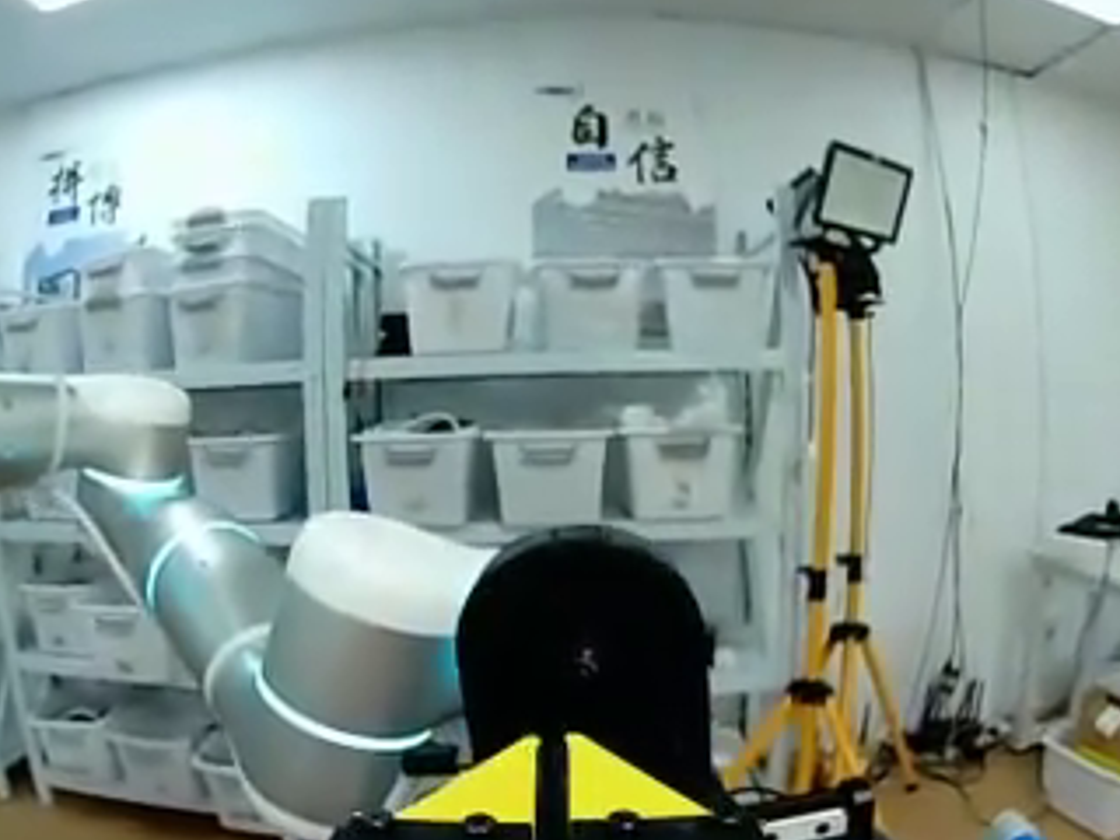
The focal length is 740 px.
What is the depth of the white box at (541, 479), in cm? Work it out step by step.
True span ≈ 24.6 cm
Endpoints: (498, 479), (603, 479)
Apparent span = 603 - 498 = 105 px
Depth = focal length * true span / apparent span = 740 * 24.6 / 105 = 173.4 cm
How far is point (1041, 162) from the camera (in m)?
2.285
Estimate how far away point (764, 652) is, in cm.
198.3
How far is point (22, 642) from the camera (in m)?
1.942
